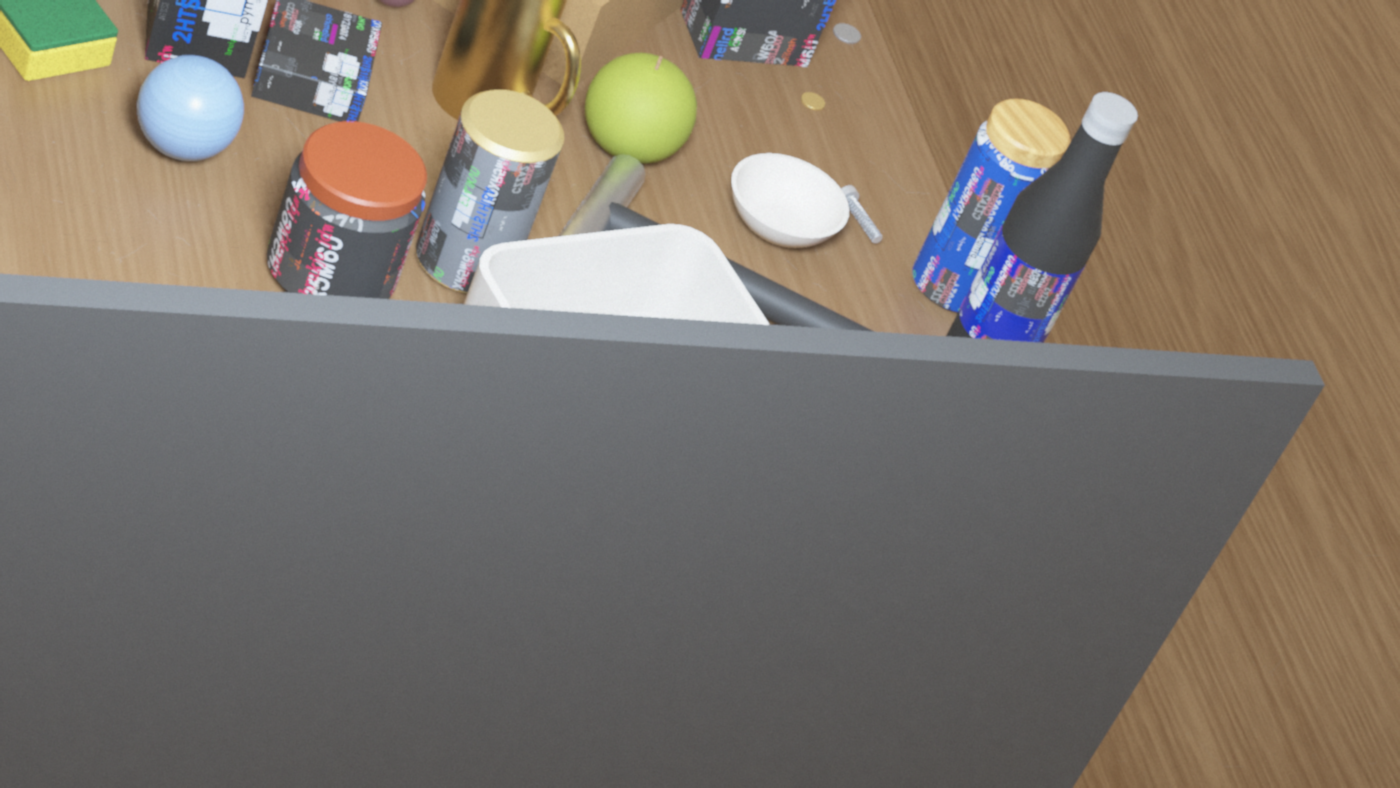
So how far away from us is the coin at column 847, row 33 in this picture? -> 236 cm.
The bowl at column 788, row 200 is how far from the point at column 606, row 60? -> 17 cm.
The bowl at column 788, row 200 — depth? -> 219 cm.
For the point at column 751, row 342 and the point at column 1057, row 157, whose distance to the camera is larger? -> The point at column 1057, row 157.
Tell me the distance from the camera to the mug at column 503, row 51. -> 210 cm.
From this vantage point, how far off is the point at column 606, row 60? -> 224 cm.
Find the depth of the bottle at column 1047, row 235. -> 202 cm.
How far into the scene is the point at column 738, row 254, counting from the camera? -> 214 cm.
